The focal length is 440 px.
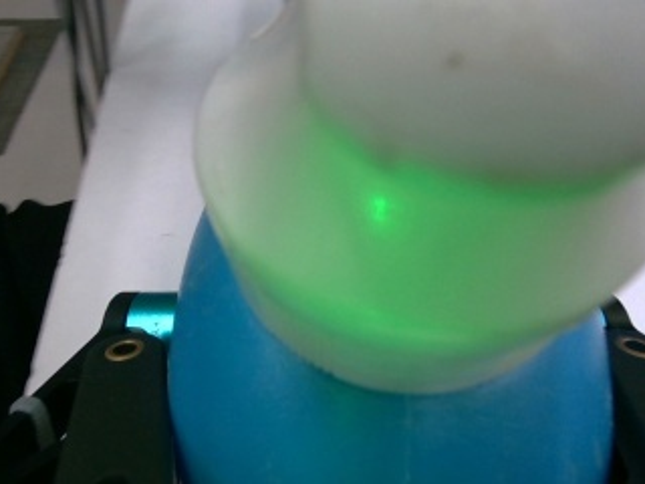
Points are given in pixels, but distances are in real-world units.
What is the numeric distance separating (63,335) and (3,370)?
0.11 meters

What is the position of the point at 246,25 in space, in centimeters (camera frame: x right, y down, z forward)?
(-6.4, -18.2, 36.4)

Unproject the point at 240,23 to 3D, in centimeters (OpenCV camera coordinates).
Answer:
(-6.9, -18.4, 36.5)

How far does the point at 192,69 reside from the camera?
0.34 metres

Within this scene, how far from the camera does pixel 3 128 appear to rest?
3.698ft

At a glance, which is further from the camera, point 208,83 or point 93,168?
point 208,83

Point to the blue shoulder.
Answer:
(383,414)

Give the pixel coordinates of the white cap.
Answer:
(484,99)

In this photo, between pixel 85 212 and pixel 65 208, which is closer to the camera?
pixel 85 212

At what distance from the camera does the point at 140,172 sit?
0.28 m

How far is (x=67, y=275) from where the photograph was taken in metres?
0.24

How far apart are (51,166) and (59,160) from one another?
2.5 cm

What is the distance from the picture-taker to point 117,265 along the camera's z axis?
24.8cm

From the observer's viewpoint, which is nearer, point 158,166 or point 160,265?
point 160,265

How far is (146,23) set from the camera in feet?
1.20

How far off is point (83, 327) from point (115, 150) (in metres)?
0.13

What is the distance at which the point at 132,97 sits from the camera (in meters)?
0.32

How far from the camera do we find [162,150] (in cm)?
29.3

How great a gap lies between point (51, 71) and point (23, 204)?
110.6 cm
